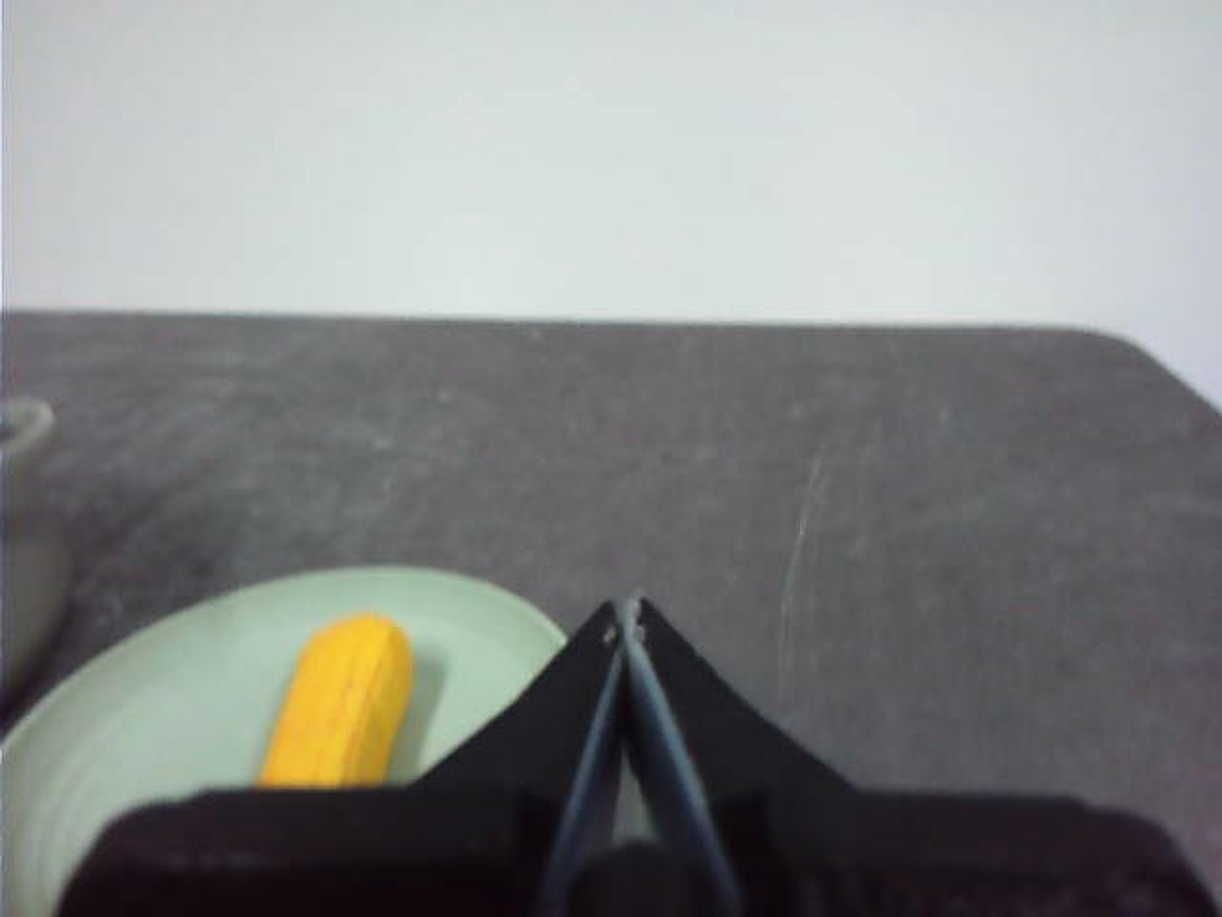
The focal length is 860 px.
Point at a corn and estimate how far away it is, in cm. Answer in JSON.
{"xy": [346, 705], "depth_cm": 28.9}
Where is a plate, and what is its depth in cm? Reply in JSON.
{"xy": [167, 717], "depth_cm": 33.1}
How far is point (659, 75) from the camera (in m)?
0.70
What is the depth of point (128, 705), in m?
0.33
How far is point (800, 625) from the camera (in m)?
0.39
